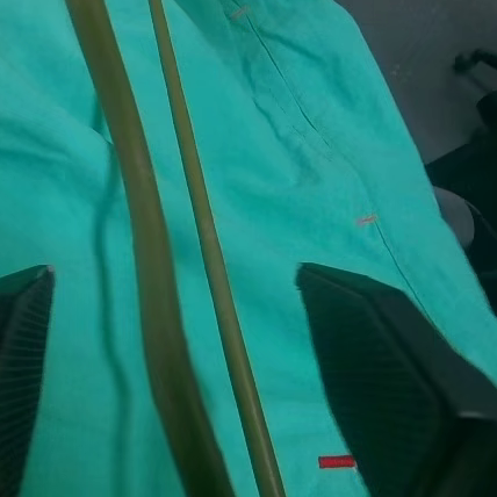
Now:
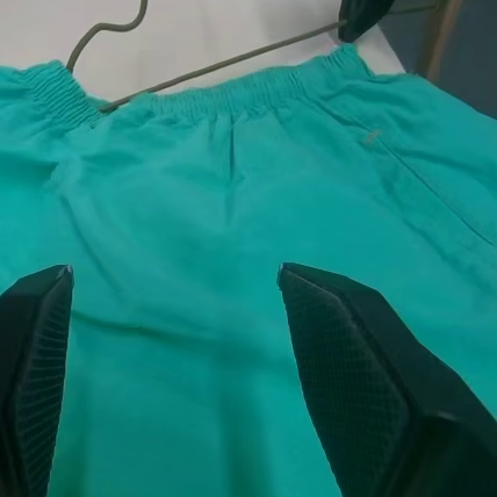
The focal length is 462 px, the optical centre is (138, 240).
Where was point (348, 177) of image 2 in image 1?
[213, 45]
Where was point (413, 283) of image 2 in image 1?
[251, 153]
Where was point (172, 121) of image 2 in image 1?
out of view
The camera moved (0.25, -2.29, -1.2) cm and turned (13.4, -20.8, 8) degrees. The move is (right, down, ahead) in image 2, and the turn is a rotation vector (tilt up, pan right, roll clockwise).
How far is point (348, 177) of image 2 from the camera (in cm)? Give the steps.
Same point in image 1: (213, 45)
Lens distortion: small
With the camera's turn undone = (213, 45) rotated by (-13.4, 20.8, -8) degrees = (368, 127)
Disparity in y = 127 - 177 = -50 px
Pixels from centre = 127 - 240 = -113 px
Depth = (focal length * move down - pixels from centre * move ahead) / disparity = (462 * (-2.29) - (-113) * (-1.2)) / (-50) = (-1057.98 - 135.6) / (-50) = -1193.58 / (-50) = 23.9 cm
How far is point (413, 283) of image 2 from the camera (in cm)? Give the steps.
Same point in image 1: (251, 153)
Lens distortion: too large to triangulate
Estimated depth ≈ 18.5 cm
